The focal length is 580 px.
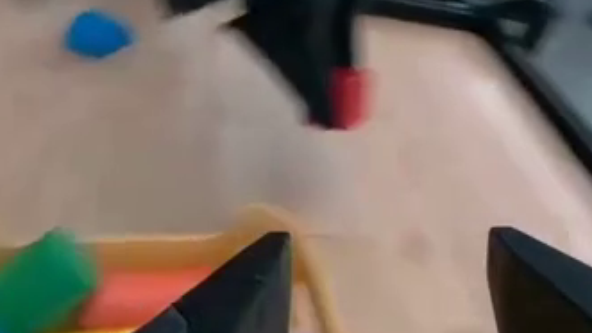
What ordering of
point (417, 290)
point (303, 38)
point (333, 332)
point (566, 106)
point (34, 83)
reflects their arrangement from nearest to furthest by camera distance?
1. point (333, 332)
2. point (303, 38)
3. point (417, 290)
4. point (34, 83)
5. point (566, 106)

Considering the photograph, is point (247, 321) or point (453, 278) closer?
point (247, 321)

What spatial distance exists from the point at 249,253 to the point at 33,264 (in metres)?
0.154

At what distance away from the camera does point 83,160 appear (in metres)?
0.342

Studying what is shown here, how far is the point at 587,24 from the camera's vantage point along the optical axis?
3.426 m

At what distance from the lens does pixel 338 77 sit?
12.85 inches

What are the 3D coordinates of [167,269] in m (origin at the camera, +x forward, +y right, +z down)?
(0.259, -0.056, 0.045)

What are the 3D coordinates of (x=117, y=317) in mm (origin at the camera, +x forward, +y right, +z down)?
(238, -72, 61)

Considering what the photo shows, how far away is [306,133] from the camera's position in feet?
1.364

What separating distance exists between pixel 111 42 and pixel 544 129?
0.369 meters

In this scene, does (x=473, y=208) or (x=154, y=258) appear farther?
(x=473, y=208)

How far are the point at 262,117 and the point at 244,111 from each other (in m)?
0.013

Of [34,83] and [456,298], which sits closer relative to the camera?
[456,298]

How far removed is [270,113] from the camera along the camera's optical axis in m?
0.423

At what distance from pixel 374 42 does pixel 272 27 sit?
281 mm

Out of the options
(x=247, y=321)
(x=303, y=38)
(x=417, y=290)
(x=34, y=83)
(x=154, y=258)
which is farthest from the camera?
(x=34, y=83)

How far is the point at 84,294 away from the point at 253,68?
0.895ft

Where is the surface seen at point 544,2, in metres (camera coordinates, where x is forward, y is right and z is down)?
(0.627, 0.279, -0.183)

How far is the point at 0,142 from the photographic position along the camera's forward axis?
33.7cm

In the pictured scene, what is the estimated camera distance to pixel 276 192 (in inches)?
14.17

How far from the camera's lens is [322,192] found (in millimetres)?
371

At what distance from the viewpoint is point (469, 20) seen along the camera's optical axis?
62.8 centimetres
